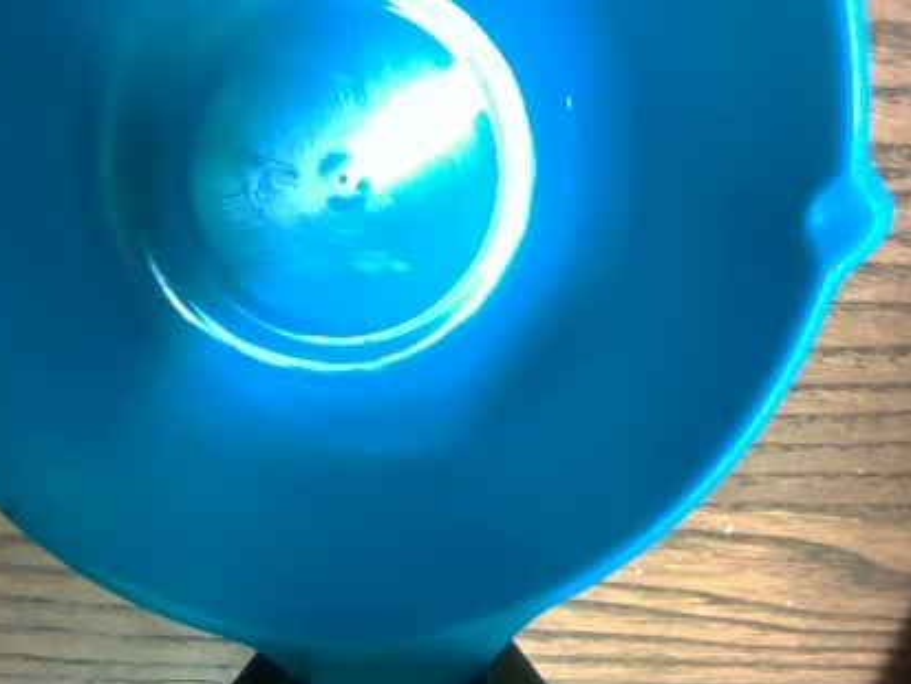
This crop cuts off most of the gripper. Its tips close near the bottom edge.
* **remaining gripper advance to the small blue scoop:** 1.3 inches
* **lateral move to align with the small blue scoop:** left: 0.3 inches
* **the small blue scoop vertical displacement from gripper boresight, wrist camera:** up: 1.6 inches
